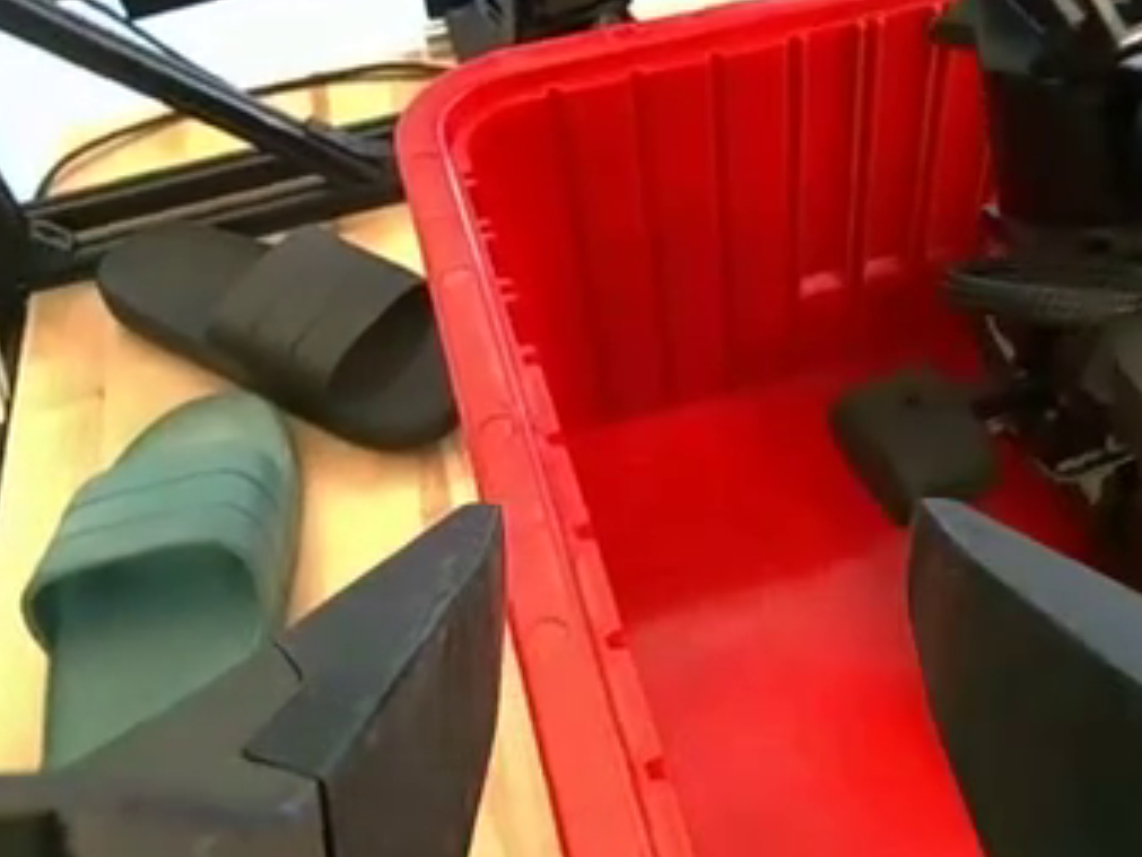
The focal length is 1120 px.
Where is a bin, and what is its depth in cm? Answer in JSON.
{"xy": [699, 181], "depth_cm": 46.4}
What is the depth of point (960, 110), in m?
0.478
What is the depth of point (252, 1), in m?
0.910
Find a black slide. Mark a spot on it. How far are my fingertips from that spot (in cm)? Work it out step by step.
Where the fingertips would meet: at (725, 550), depth ≈ 10.9 cm
Black slide: at (299, 316), depth ≈ 56.7 cm
Ahead = object depth − fingertip depth = 56.7 − 10.9 = 45.8 cm
Right of the fingertips ≈ -17.2 cm
Down from the fingertips ≈ -4.0 cm
Distance = √(ahead² + right² + down²) = √(45.8² + (-17.2)² + (-4.0)²) = 49.1 cm
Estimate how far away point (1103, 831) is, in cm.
7.3
